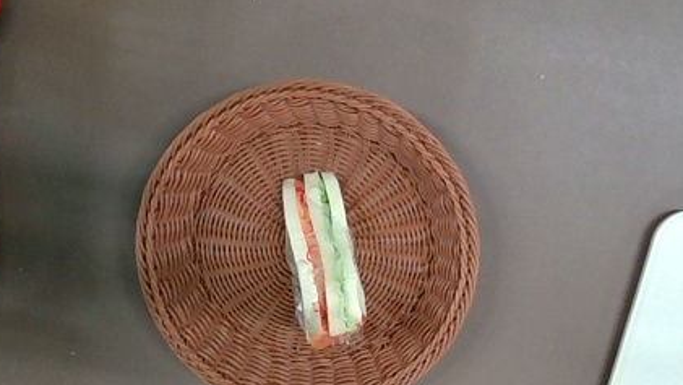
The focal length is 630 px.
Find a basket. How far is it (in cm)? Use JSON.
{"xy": [206, 302], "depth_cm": 58.5}
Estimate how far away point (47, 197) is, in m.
0.580
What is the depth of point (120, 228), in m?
0.586
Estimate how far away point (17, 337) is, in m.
0.599
